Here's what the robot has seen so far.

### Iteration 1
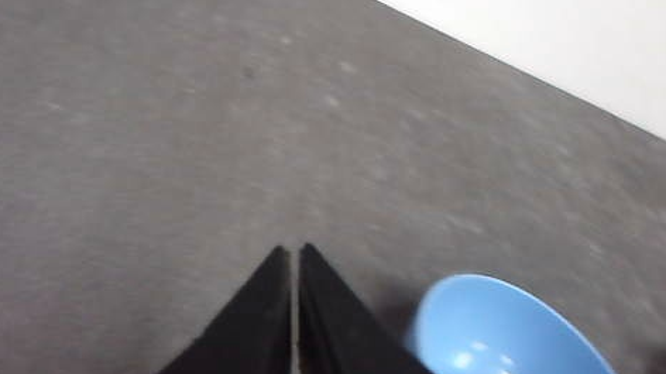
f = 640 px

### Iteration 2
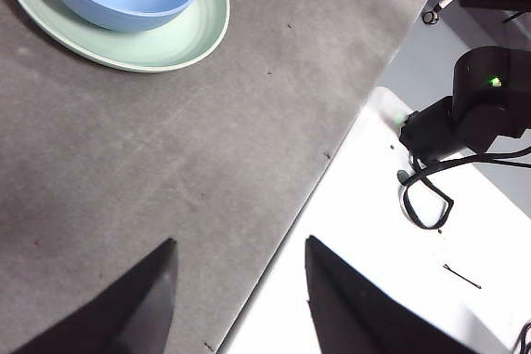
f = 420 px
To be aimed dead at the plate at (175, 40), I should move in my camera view up.
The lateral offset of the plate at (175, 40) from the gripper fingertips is 6.4 cm to the left.

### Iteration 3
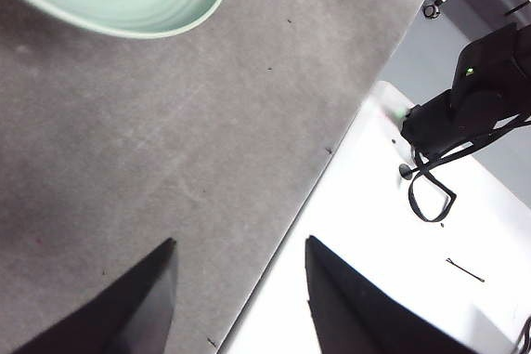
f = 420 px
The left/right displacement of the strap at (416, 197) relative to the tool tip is 19.2 cm to the right.
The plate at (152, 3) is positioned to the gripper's left.

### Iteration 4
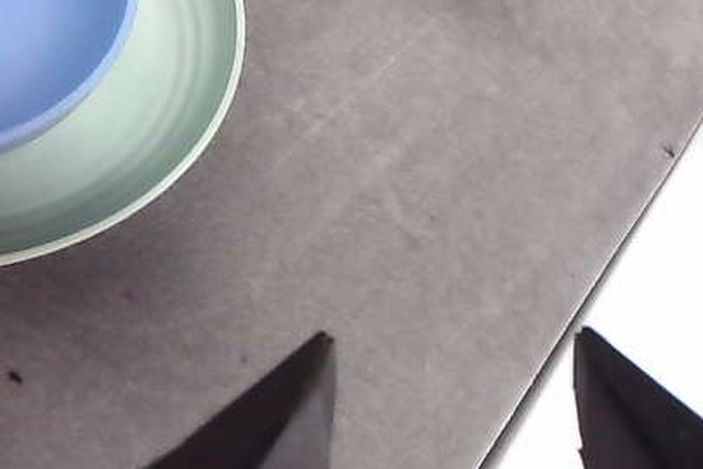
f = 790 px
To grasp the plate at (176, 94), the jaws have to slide left.
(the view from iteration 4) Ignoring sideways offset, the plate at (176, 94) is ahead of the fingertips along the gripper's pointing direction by 19.3 cm.
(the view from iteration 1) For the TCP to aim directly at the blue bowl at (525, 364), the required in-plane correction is 12.8 cm to the right and 19.0 cm down.
